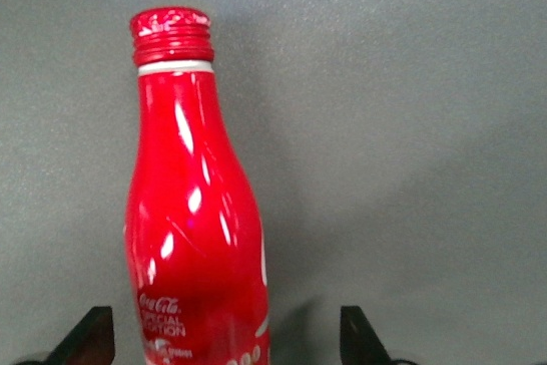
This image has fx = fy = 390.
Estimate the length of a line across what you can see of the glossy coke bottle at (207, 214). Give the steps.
Real size ≈ 4.6 cm
Endpoints: (125, 221), (258, 210)
Size in the image = √((258 - 125)² + (221 - 210)²) = 133 px
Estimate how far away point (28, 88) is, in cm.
16.4
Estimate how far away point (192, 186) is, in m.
0.122
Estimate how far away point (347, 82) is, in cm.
16.4
